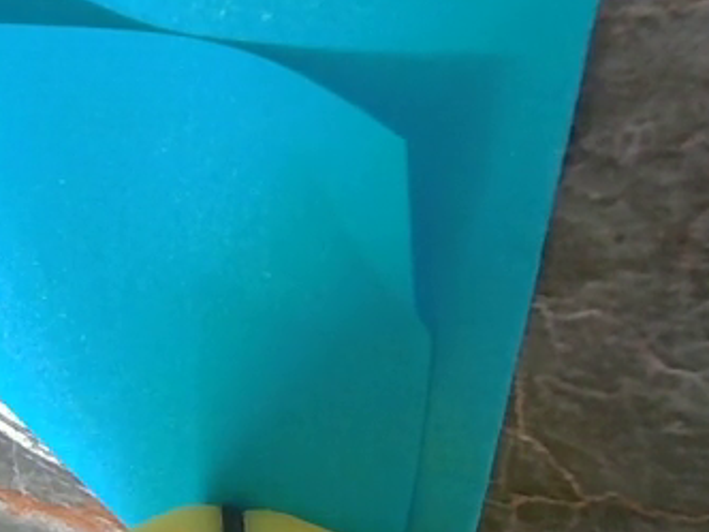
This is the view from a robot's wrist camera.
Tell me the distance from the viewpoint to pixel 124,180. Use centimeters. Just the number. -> 7.6
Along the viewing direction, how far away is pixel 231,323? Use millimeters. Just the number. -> 79
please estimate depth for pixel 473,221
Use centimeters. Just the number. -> 6.9
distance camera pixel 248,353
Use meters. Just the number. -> 0.080
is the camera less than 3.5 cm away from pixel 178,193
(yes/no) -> No.
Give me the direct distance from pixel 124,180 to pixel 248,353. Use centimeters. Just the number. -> 2.0
